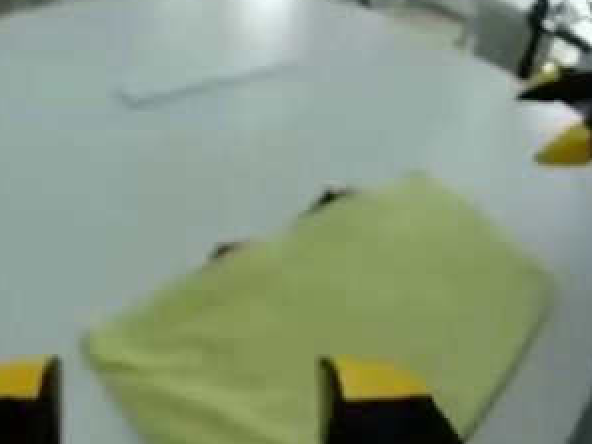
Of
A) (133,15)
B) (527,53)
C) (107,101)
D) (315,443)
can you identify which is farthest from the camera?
(527,53)

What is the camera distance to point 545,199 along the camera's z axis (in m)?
0.474

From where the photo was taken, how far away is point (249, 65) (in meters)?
0.614

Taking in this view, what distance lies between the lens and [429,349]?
0.294 m

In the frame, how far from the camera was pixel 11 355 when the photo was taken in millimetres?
226

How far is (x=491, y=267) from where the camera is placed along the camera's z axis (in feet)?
1.191

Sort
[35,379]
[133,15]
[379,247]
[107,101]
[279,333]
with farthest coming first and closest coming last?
1. [133,15]
2. [107,101]
3. [379,247]
4. [279,333]
5. [35,379]

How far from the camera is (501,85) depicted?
2.441 feet

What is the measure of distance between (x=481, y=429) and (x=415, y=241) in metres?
0.177

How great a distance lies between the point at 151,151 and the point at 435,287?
0.305m

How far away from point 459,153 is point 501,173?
0.204ft

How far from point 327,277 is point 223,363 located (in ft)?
0.356

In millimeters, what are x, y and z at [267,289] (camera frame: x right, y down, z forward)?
(-20, 48, 307)

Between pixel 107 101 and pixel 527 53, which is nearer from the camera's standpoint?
pixel 107 101

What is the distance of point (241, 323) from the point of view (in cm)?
28.2

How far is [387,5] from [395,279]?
3875 mm

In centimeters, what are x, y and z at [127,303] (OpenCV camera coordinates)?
(-11.7, 5.9, 28.1)

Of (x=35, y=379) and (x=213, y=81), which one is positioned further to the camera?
(x=213, y=81)

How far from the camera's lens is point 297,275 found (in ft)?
1.062

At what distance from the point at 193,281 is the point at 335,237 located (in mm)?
126

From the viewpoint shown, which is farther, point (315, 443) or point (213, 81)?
point (213, 81)

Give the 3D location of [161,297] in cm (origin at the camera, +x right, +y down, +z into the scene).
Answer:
(-9.2, 5.3, 28.3)

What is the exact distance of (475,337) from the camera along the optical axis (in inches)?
12.08
